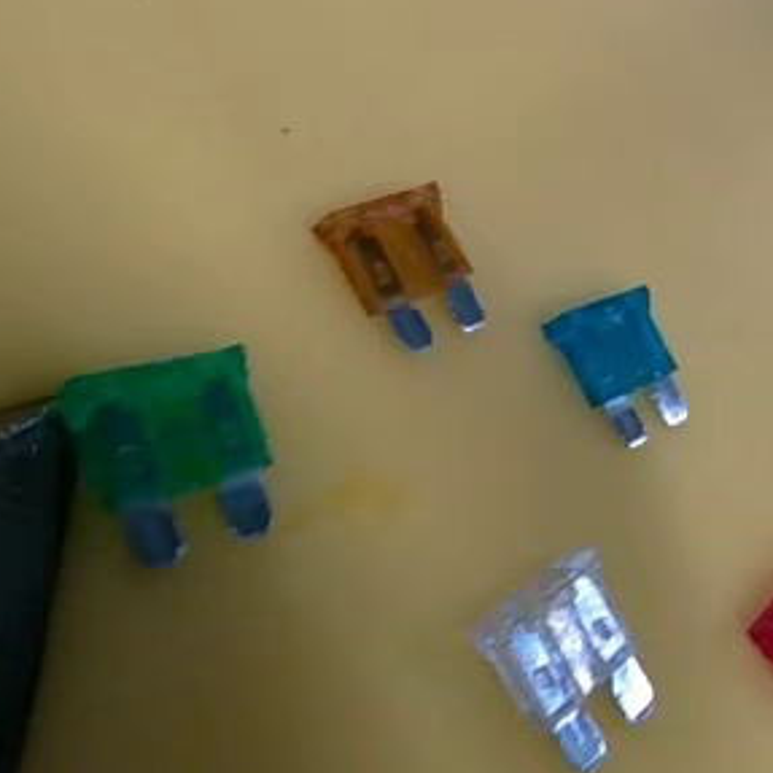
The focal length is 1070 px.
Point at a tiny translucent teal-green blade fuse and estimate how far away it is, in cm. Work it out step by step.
Pixel: (168, 432)
Opposite edges: (86, 480), (264, 436)
Apparent span = sqrt((264 - 86)^2 + (480 - 436)^2) = 183 px
Actual span ≈ 1.7 cm
Distance = focal length * actual span / apparent span = 1070 * 1.7 / 183 = 9.9 cm
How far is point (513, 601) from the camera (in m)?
0.112
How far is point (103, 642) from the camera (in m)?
0.091
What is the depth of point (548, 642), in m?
0.111
